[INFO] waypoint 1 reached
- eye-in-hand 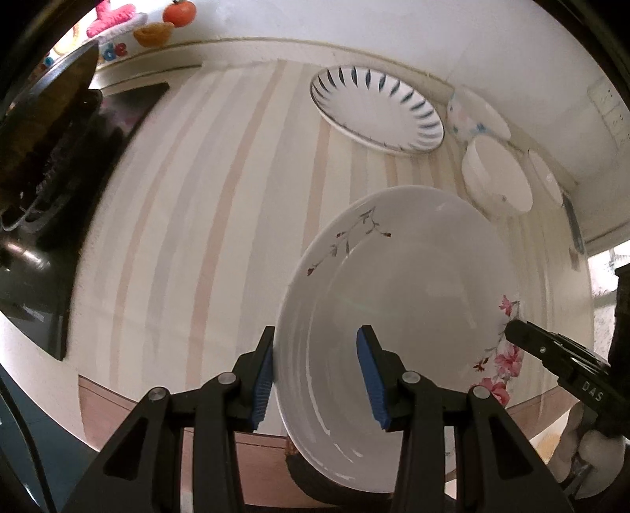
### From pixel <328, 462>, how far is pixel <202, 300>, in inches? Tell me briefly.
It comes to 6.3 inches.

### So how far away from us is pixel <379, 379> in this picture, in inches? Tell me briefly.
That's 3.0 inches.

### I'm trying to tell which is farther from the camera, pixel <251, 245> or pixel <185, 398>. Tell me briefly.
Probably pixel <251, 245>.

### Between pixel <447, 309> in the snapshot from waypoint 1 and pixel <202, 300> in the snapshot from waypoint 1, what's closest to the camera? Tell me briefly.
It looks like pixel <447, 309> in the snapshot from waypoint 1 is nearer.

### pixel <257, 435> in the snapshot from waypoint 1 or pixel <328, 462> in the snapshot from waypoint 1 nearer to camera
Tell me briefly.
That's pixel <328, 462> in the snapshot from waypoint 1.

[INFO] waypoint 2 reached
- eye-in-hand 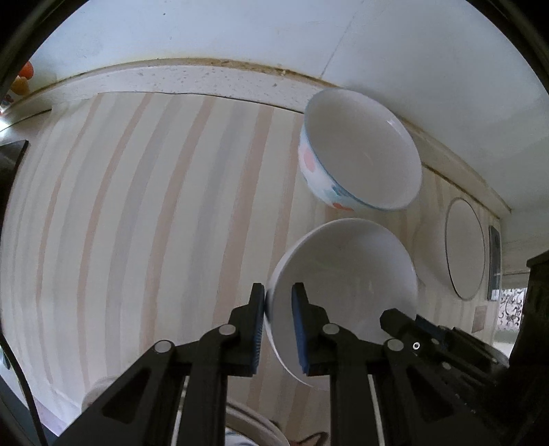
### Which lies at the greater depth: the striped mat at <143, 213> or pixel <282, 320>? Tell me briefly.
It would be the striped mat at <143, 213>.

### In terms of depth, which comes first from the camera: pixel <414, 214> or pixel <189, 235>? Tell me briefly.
Pixel <189, 235> is in front.

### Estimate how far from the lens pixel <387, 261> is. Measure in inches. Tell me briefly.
Somewhere near 5.8 inches.

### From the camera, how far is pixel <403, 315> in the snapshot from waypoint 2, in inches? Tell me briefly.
Estimated at 4.9 inches.

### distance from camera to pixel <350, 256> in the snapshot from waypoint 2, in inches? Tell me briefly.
About 5.6 inches from the camera.

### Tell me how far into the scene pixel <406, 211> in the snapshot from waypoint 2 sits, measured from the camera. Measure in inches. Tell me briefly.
9.0 inches from the camera.

